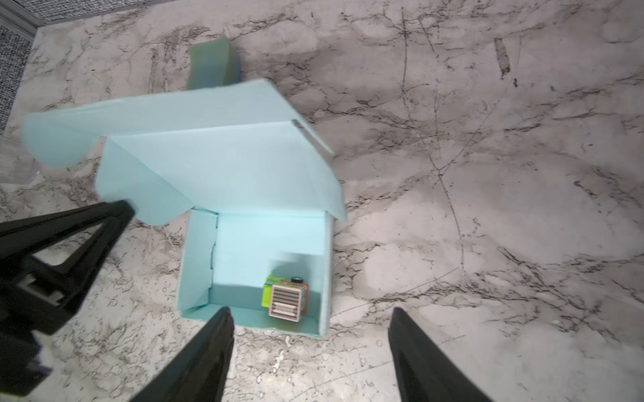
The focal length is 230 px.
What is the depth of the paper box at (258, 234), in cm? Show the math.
Real size: about 20.9 cm
Opposite edges: (131, 97), (329, 310)
Size in the image = sqrt((329 - 131)^2 + (310 - 97)^2) = 291 px
Depth = focal length * real size / size in the image = 230 * 20.9 / 291 = 16.5 cm
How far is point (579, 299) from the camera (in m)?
0.19
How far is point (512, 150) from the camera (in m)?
0.22
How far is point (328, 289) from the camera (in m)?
0.22
